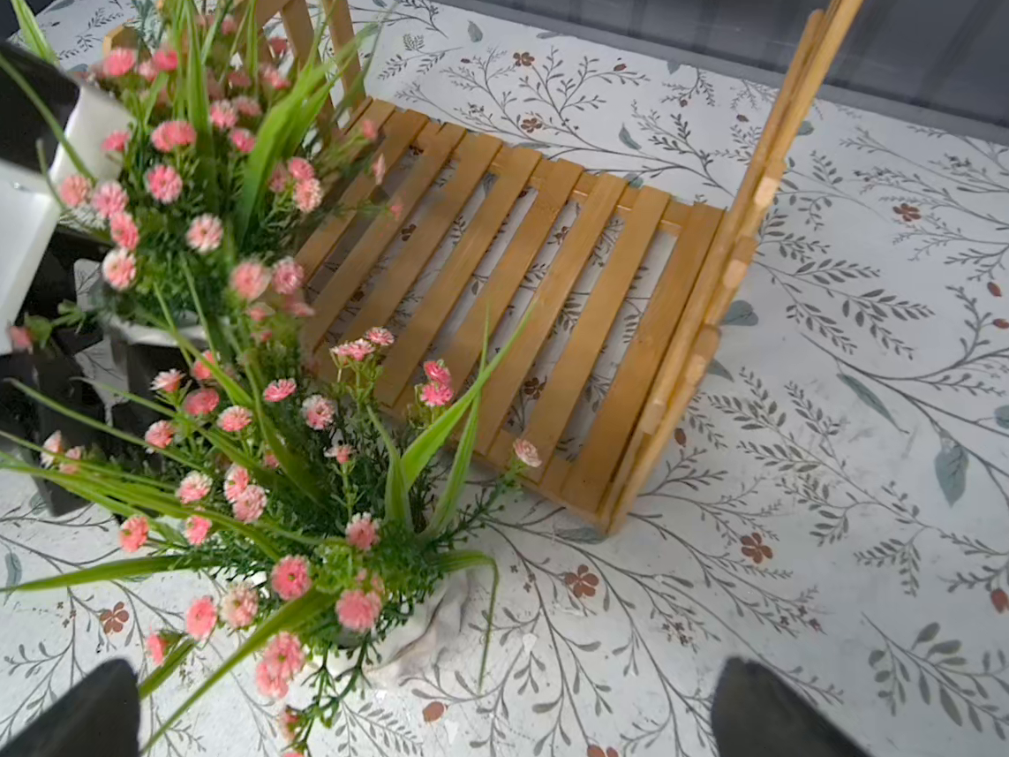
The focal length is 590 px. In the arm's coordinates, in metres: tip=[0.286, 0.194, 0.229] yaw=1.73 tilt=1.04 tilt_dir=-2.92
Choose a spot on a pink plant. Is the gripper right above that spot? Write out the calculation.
Pink plant: at (289, 579)
Where the gripper would land: (487, 748)
Offset right in the image ≈ -0.049 m
Offset up in the image ≈ 0.032 m
Image right, in the arm's axes = (cos(yaw), sin(yaw)) = (cos(1.73), sin(1.73)) = (-0.159, 0.987)
Image up, in the arm's axes = (-sin(yaw), cos(yaw)) = (-0.987, -0.159)
Move = offset right · image right + offset up · image up = -0.049 · (-0.159, 0.987) + 0.032 · (-0.987, -0.159) = (-0.024, -0.053) m
Goal = tip + move = (0.286, 0.194) + (-0.024, -0.053) = (0.262, 0.141) m
Length of the move = √((-0.024)² + (-0.053)²) = 0.058 m
Lined up (within 0.02 m)? 0.058 ≥ 0.02, so no
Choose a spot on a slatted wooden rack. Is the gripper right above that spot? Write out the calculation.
Slatted wooden rack: at (595, 480)
Where the gripper would land: (487, 748)
Offset right in the image ≈ 0.061 m
Offset up in the image ≈ 0.113 m
Image right, in the arm's axes = (cos(yaw), sin(yaw)) = (cos(1.73), sin(1.73)) = (-0.159, 0.987)
Image up, in the arm's axes = (-sin(yaw), cos(yaw)) = (-0.987, -0.159)
Move = offset right · image right + offset up · image up = 0.061 · (-0.159, 0.987) + 0.113 · (-0.987, -0.159) = (-0.121, 0.042) m
Goal = tip + move = (0.286, 0.194) + (-0.121, 0.042) = (0.165, 0.236) m
Length of the move = √((-0.121)² + 0.042²) = 0.128 m
Lined up (within 0.02 m)? 0.128 ≥ 0.02, so no
